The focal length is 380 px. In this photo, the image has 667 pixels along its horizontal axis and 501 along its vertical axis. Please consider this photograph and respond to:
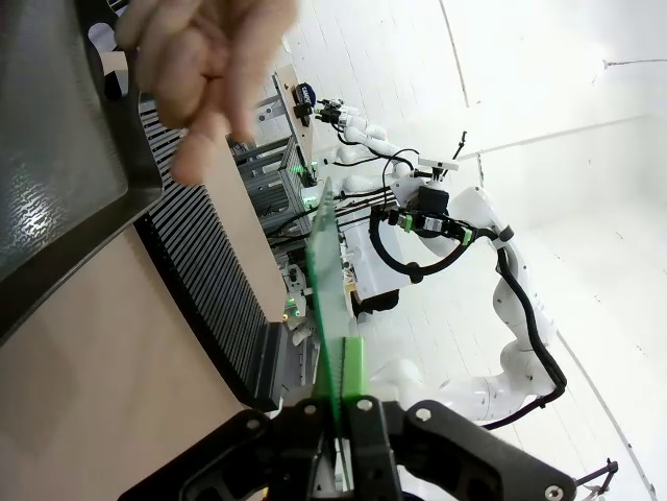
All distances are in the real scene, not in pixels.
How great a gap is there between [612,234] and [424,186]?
480.1 cm

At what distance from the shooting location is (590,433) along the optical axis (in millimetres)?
2358

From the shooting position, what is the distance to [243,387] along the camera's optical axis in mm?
483

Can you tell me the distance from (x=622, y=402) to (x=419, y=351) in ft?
6.978

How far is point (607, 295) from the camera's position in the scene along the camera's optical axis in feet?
11.025

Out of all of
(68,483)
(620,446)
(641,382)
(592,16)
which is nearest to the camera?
(68,483)

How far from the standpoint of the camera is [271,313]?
28.81 inches

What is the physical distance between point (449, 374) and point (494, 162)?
2.560 meters

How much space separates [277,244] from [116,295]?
211.6cm

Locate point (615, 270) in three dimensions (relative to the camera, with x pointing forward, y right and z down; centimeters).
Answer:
(355.9, 318.9, 3.1)

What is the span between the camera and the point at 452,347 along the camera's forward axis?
12.248ft

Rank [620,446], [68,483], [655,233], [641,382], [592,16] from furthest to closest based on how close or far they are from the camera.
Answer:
[655,233] > [592,16] > [641,382] > [620,446] > [68,483]

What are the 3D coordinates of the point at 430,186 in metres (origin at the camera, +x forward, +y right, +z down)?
(0.663, 0.165, -0.150)

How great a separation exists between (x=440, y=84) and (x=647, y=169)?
3.540 metres

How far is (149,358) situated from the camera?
1.087 feet

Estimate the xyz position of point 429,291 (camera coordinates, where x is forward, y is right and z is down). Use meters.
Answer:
(4.472, 1.085, 0.285)

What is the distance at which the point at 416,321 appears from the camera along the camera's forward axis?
4152 millimetres

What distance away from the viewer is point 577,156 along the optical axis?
4114 millimetres

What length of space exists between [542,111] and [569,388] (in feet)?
10.468

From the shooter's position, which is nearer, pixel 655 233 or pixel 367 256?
pixel 367 256

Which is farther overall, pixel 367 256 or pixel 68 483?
pixel 367 256

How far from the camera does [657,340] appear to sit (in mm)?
2693

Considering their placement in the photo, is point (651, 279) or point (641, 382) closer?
point (641, 382)
